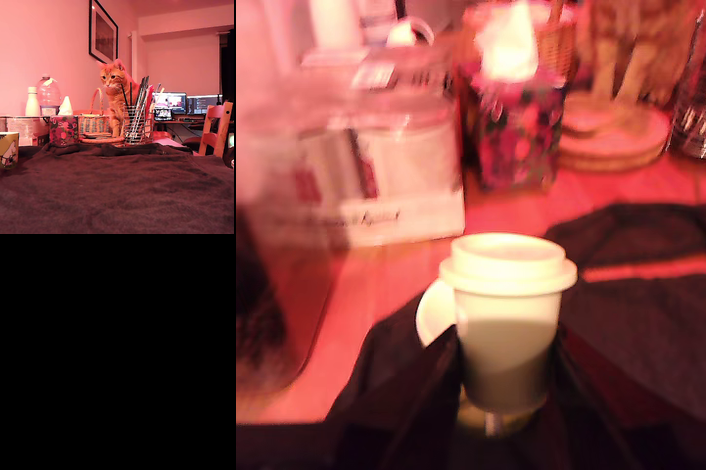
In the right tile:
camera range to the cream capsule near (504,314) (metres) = 0.099
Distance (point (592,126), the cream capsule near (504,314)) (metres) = 0.499
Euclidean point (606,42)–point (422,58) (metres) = 0.281
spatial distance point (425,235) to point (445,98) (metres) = 0.139
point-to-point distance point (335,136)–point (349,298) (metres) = 0.146
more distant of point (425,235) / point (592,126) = point (592,126)
